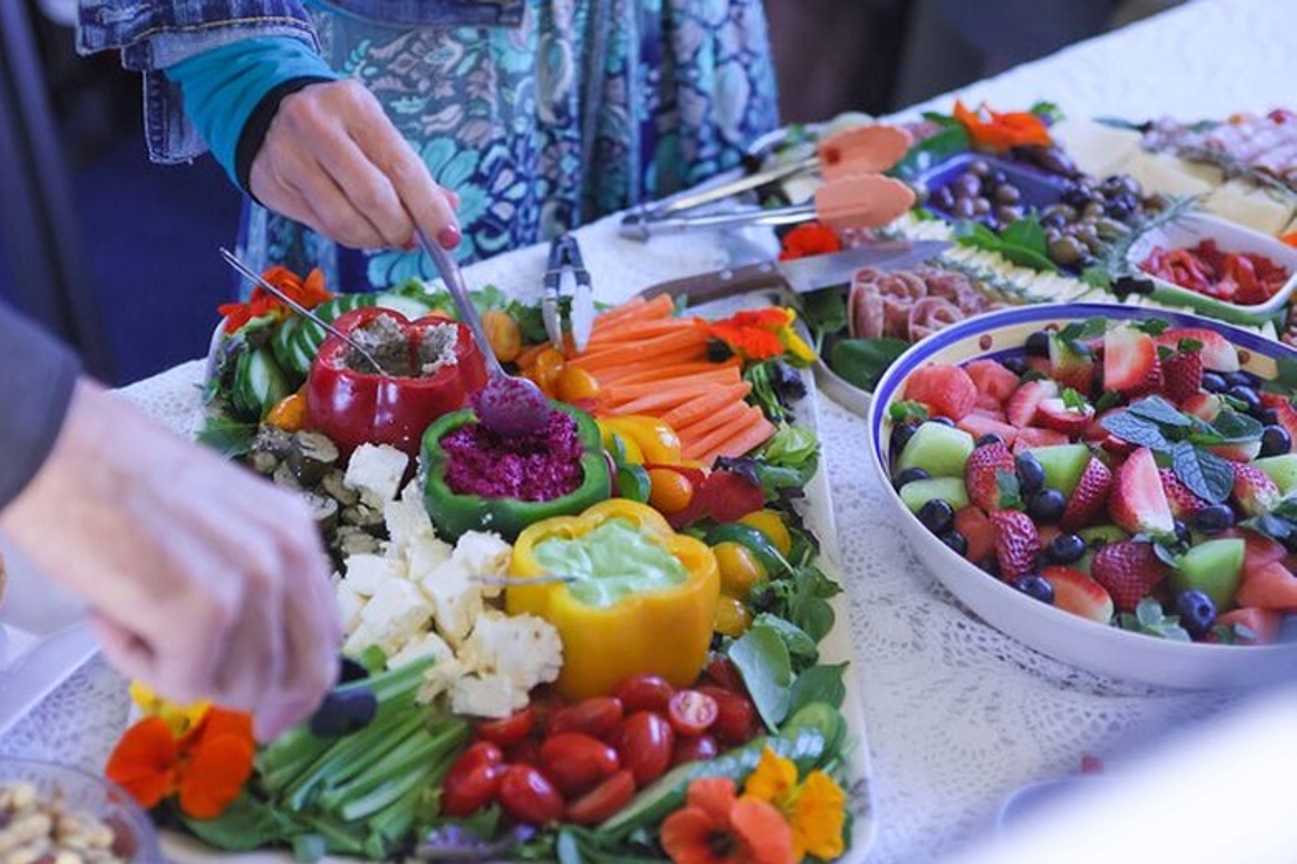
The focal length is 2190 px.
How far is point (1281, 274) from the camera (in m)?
1.35
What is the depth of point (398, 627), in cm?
99.9
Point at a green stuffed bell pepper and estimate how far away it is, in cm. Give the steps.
Pixel: (510, 473)
Endpoints: (425, 483), (606, 461)
Span in the image = sqrt((606 - 425)^2 + (483 - 461)^2) = 182 px
Physical span ≈ 8.9 cm
Distance = focal length * physical span / span in the image = 2190 * 8.9 / 182 = 107.1 cm
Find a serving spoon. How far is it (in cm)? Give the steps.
Pixel: (501, 387)
Endpoints: (418, 228), (526, 433)
Span in the image = sqrt((526 - 418)^2 + (433 - 228)^2) = 232 px
Physical span ≈ 11.5 cm
Distance = focal length * physical span / span in the image = 2190 * 11.5 / 232 = 108.6 cm
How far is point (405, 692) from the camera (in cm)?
97.1
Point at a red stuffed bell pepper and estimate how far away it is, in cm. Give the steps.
Pixel: (403, 383)
Endpoints: (309, 408), (476, 349)
Span in the image = sqrt((476 - 309)^2 + (408 - 349)^2) = 177 px
Physical span ≈ 9.2 cm
Distance = focal length * physical span / span in the image = 2190 * 9.2 / 177 = 113.8 cm
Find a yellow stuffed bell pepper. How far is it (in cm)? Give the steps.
Pixel: (619, 596)
Endpoints: (516, 538), (709, 647)
Span in the image = sqrt((709 - 516)^2 + (647 - 538)^2) = 222 px
Physical span ≈ 10.2 cm
Distance = focal length * physical span / span in the image = 2190 * 10.2 / 222 = 100.6 cm
